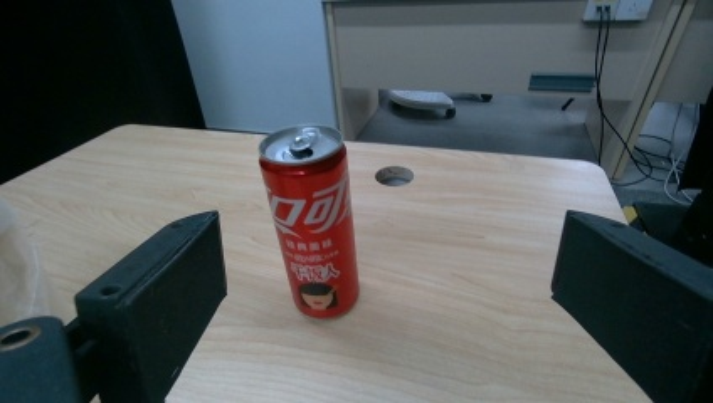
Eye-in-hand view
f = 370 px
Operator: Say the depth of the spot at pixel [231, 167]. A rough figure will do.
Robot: 524 mm
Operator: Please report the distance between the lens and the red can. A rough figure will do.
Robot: 234 mm
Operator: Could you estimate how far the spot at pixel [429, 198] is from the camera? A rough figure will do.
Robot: 424 mm
